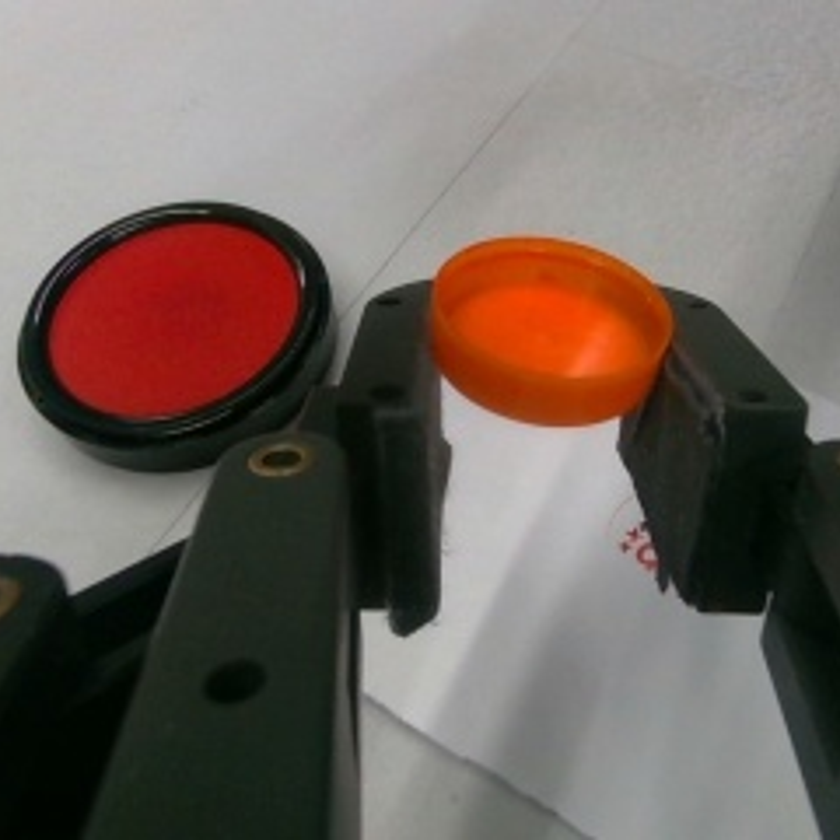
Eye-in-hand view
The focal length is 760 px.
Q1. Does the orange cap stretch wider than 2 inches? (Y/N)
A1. N

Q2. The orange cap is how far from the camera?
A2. 3 inches

